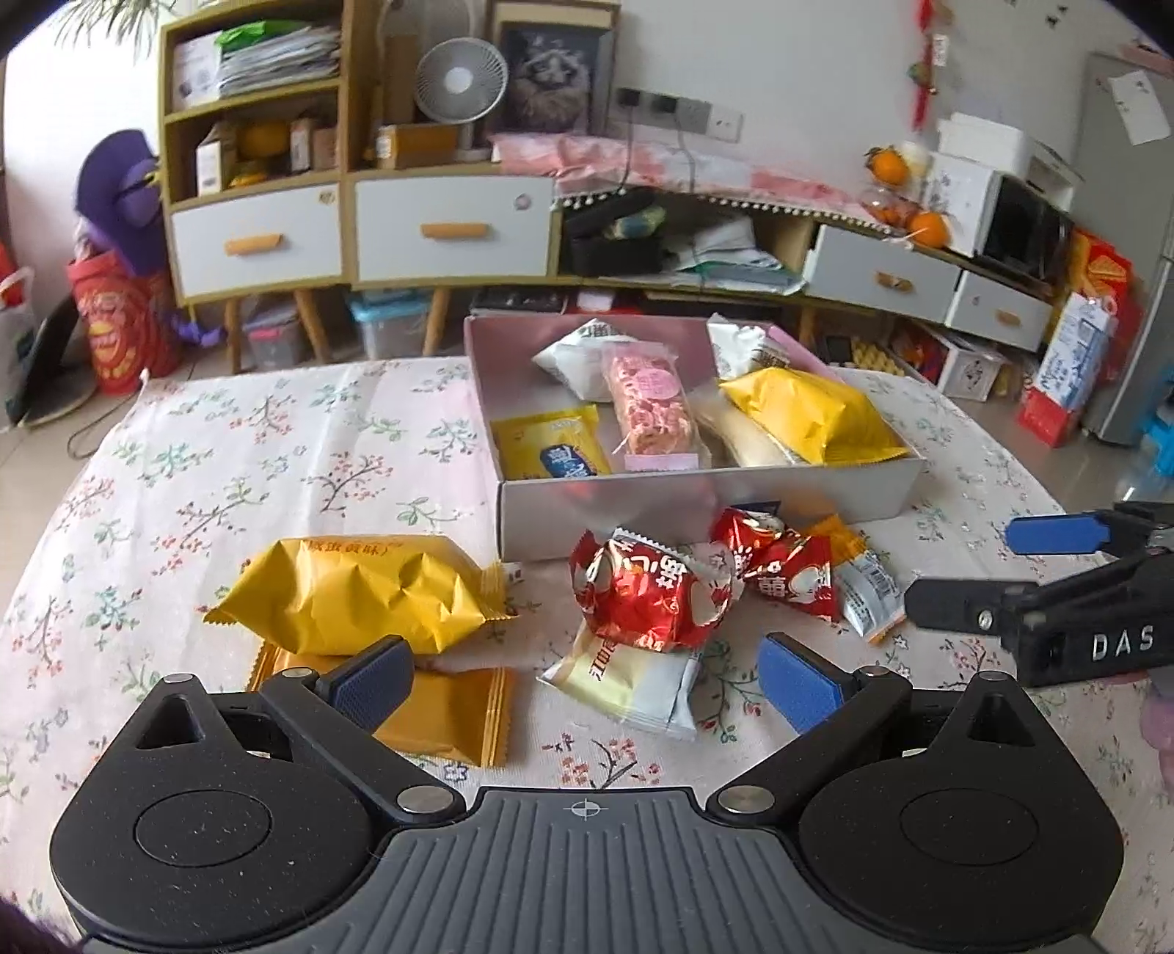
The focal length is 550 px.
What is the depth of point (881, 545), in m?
0.290
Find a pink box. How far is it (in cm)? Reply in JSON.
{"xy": [705, 500], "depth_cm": 25.3}
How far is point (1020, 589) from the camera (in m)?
0.128
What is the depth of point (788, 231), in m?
1.049
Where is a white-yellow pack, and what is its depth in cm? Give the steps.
Position in the image: (632, 683)
Opposite edges: (551, 664), (689, 695)
Span in pixels = sqrt((689 - 551)^2 + (695 - 664)^2) = 141 px
Physical span ≈ 5.4 cm
Distance = focal length * physical span / span in pixels = 550 * 5.4 / 141 = 21.1 cm
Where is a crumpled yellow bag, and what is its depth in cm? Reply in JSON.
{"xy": [353, 595], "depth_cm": 18.0}
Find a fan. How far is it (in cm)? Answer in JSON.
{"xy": [459, 81], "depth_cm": 78.9}
